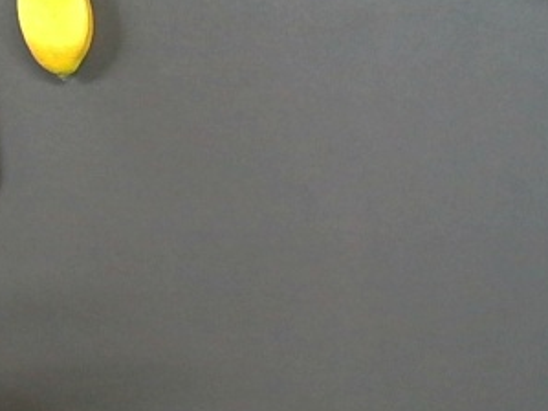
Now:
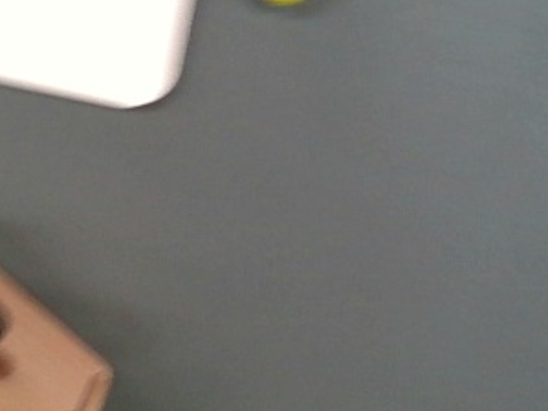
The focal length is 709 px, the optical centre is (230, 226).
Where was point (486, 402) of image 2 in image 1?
[401, 399]
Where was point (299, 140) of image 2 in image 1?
[130, 195]
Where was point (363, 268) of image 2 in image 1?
[234, 301]
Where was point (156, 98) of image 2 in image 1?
out of view
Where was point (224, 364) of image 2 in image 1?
out of view
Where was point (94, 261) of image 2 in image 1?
out of view
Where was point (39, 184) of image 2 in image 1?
out of view
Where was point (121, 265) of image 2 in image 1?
out of view
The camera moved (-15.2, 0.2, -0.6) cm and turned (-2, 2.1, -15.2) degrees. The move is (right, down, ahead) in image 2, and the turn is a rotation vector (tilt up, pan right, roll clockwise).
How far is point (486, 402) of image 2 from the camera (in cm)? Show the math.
Match in image 1: (401, 399)
Lens distortion: small
With the camera's turn undone = (401, 399) rotated by (2, -2.1, 15.2) degrees = (326, 407)
Shift in x = 326 − 486 = -160 px
Pixels from centre = 326 − 230 = 96 px
Depth = (focal length × move right − pixels from centre × move ahead) / shift = (709 × (-15.2) − 96 × (-0.6)) / (-160) = (-10776.8 − (-57.6)) / (-160) = -10719.2 / (-160) = 67.0 cm
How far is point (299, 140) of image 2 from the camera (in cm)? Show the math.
Match in image 1: (130, 195)
Lens distortion: small
With the camera's turn undone = (130, 195) rotated by (2, -2.1, 15.2) degrees = (118, 141)
Shift in x = 118 − 299 = -181 px
Pixels from centre = 118 − 230 = -112 px
Depth = (focal length × move right − pixels from centre × move ahead) / shift = (709 × (-15.2) − (-112) × (-0.6)) / (-181) = (-10776.8 − 67.2) / (-181) = -10844 / (-181) = 59.9 cm
